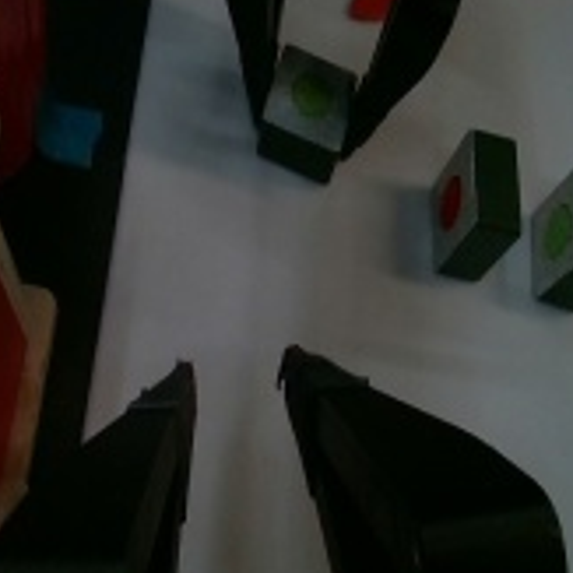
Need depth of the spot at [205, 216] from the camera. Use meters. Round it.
Roughly 0.23m.
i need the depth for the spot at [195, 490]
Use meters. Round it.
About 0.20m.
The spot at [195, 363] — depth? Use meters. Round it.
Approximately 0.21m.
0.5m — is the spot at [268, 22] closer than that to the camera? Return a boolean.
True
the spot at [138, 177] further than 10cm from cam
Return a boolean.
True
